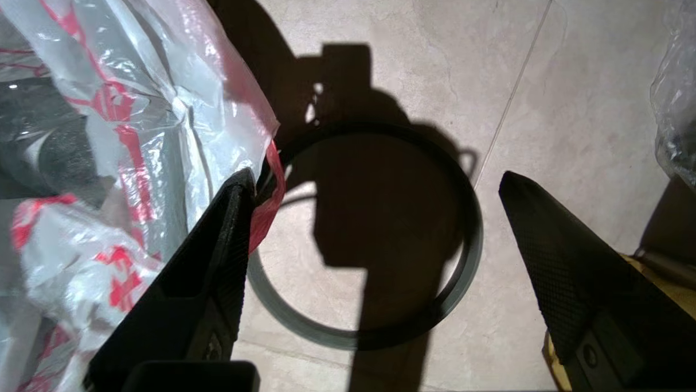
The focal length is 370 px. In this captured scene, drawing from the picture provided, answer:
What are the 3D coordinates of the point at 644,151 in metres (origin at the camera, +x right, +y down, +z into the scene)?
(0.323, -0.049, 0.396)

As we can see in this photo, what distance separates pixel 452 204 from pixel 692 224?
289mm

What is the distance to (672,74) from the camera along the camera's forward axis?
369 millimetres

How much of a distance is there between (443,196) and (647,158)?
0.759 ft

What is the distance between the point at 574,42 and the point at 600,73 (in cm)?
4.4

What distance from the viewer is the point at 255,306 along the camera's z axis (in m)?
0.416

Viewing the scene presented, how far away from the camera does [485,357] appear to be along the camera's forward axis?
0.450m

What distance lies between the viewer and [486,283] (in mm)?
424

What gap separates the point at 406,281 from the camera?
417mm

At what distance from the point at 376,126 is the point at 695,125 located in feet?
1.087

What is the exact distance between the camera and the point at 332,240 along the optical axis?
1.316ft

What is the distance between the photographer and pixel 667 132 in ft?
1.261

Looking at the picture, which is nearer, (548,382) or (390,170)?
(390,170)

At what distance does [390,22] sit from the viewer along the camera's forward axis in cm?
35.1

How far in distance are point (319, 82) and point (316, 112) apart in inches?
1.13

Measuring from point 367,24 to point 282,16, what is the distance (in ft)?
0.264

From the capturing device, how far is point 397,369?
447 millimetres

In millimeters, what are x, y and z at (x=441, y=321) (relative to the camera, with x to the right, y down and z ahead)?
(109, 147, 432)

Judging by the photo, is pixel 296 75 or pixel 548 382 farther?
pixel 548 382

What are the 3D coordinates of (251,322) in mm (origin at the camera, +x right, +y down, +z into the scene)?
(-111, 144, 421)

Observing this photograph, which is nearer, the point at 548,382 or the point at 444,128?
the point at 444,128
